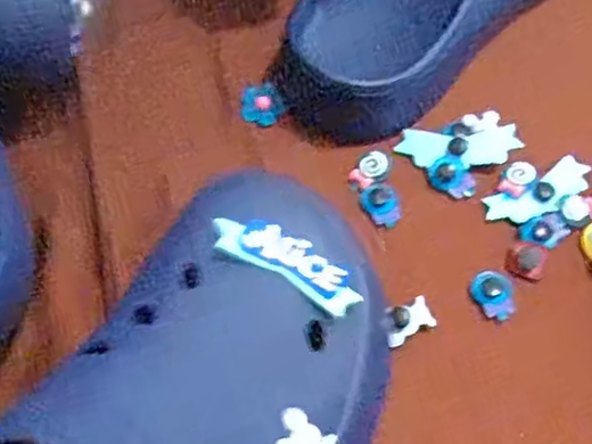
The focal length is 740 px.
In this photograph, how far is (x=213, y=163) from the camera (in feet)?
1.34

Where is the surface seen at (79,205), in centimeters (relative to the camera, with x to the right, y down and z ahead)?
(-11.5, -0.9, 38.7)

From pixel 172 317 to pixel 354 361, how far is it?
76mm

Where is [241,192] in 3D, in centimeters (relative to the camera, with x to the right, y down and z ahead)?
(-2.4, -1.3, 32.1)

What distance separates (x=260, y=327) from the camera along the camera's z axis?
11.28 inches

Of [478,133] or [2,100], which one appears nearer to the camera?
[2,100]

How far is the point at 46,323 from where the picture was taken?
0.35 meters

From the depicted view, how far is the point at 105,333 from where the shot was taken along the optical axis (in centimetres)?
26.8

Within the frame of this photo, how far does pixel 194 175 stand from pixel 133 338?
153 mm

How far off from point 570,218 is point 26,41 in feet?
0.96

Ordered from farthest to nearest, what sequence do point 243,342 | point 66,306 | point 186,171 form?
point 186,171
point 66,306
point 243,342

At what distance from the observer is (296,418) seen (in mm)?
267

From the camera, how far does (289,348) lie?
0.29 m

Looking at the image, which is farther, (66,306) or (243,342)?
(66,306)

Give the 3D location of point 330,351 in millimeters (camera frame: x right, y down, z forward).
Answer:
(14, 51, 291)

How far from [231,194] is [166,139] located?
111mm

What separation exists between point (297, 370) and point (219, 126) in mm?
182

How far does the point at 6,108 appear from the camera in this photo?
369 millimetres

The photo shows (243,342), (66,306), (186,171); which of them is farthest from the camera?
(186,171)

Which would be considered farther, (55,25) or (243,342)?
(55,25)

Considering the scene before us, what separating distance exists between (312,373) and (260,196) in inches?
3.23

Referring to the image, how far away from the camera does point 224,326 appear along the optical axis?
283mm

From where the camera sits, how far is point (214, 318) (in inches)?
11.15
